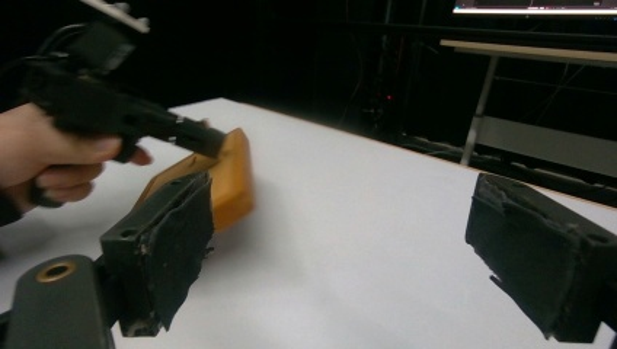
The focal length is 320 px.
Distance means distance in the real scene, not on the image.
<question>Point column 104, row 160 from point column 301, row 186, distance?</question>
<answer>9 inches</answer>
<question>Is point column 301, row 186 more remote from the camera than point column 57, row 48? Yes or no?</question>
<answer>yes</answer>
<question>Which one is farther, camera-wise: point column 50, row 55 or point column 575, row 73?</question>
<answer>point column 575, row 73</answer>
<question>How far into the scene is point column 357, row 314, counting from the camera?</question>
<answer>9 inches</answer>
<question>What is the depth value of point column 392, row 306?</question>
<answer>9 inches</answer>
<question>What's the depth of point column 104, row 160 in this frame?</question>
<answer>9 inches</answer>
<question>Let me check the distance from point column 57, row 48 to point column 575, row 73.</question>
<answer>80 inches</answer>
